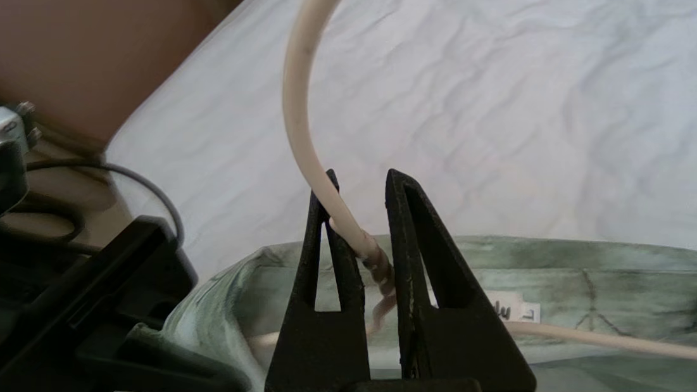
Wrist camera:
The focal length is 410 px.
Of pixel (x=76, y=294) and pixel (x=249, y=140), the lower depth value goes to pixel (x=76, y=294).
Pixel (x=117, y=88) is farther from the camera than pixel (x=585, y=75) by 0.96 metres.
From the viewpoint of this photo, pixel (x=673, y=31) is 0.51 metres away.
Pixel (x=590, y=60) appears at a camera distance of 0.54 metres.
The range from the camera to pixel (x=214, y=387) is 0.16 metres.
